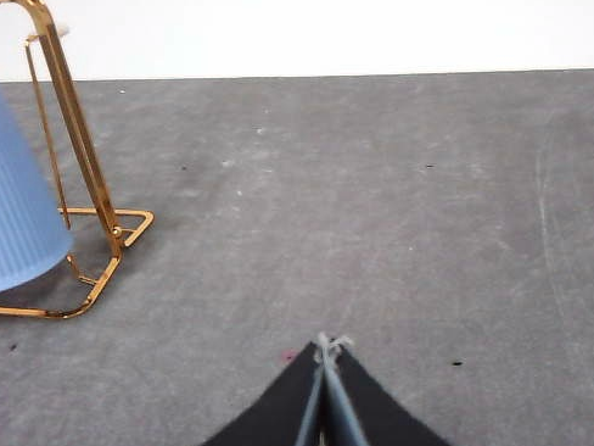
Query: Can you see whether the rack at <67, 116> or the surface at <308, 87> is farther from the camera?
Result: The surface at <308, 87> is further.
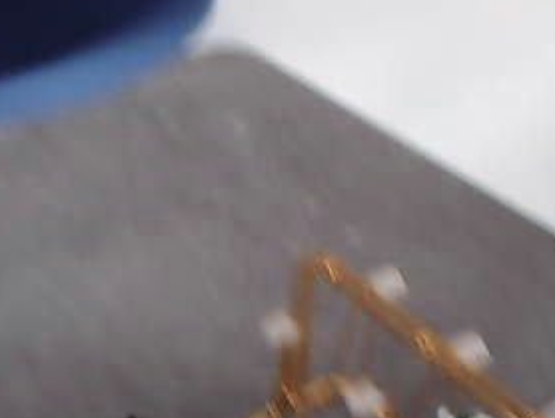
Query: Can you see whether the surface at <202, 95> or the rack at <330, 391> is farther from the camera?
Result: The surface at <202, 95> is further.
